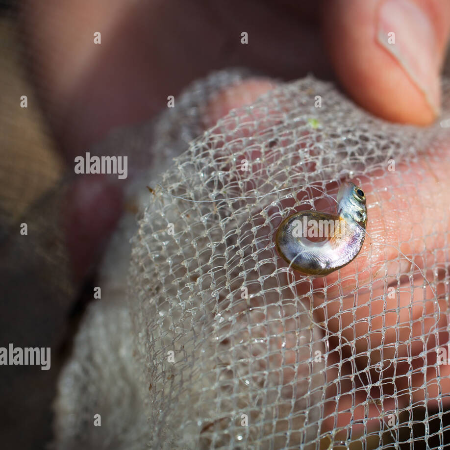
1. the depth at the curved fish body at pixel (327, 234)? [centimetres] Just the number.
10.7
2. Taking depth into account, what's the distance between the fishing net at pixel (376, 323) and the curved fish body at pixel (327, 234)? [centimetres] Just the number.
1.9
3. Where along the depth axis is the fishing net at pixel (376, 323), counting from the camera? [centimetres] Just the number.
11.7
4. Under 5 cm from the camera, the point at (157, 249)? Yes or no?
no
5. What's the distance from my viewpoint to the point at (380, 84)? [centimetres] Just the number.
13.9
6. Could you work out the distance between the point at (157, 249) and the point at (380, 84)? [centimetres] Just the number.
5.4
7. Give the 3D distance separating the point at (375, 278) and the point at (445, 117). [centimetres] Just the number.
5.1
